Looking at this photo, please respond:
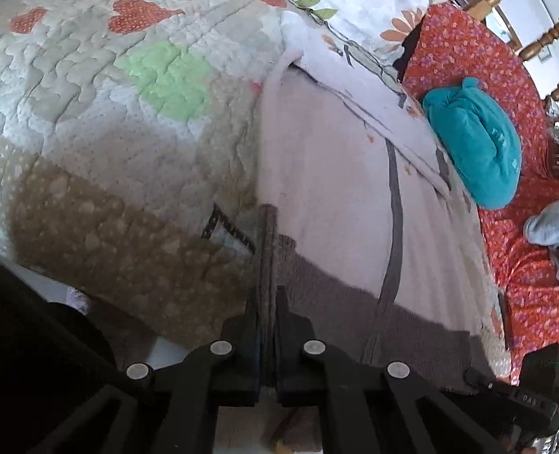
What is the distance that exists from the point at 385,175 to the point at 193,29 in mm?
265

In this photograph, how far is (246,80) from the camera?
8.97 inches

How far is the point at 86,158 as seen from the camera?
0.12 meters

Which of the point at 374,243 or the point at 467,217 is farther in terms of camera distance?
the point at 467,217

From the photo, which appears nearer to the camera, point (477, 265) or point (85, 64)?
point (85, 64)

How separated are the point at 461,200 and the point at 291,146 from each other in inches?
20.67

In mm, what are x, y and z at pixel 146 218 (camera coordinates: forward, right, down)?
(137, -73, -5)

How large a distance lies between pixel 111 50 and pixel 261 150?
0.15 metres

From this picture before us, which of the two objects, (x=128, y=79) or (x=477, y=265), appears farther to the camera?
(x=477, y=265)

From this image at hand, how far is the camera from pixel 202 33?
22.3cm

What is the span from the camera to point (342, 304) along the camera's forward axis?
0.19 meters

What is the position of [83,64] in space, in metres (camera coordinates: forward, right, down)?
(0.134, -0.145, -0.122)

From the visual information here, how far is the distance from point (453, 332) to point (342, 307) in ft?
0.52

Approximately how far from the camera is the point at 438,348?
8.31 inches

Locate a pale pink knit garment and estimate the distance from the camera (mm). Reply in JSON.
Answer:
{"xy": [327, 166], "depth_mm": 251}

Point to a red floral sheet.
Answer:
[534,293]

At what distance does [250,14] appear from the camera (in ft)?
1.02

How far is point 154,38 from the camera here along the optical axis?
178 mm

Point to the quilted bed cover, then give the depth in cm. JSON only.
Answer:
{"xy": [73, 104], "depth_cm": 12.5}

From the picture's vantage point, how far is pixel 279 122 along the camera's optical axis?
240 mm
